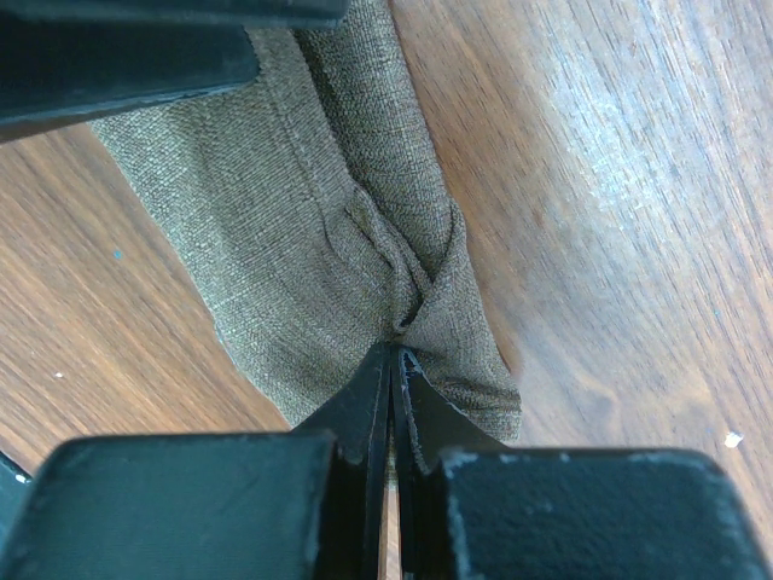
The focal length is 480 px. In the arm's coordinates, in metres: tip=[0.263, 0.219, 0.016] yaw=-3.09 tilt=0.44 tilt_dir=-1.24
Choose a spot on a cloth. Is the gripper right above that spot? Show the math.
Cloth: at (294, 190)
Where the gripper would land: (395, 339)
Gap right in the image ~ -0.024 m
Gap up in the image ~ 0.052 m
Image right, in the arm's axes = (cos(yaw), sin(yaw)) = (cos(-3.09), sin(-3.09)) = (-0.999, -0.052)
Image up, in the arm's axes = (-sin(yaw), cos(yaw)) = (0.052, -0.999)
Move = gap right * image right + gap up * image up = -0.024 * (-0.999, -0.052) + 0.052 * (0.052, -0.999) = (0.027, -0.051) m
Target = tip + move = (0.263, 0.219) + (0.027, -0.051) = (0.290, 0.168) m
Distance to move = sqrt(0.027**2 + (-0.051)**2) = 0.058 m
Lined up (within 0.02 m)? 0.058 >= 0.02, so no
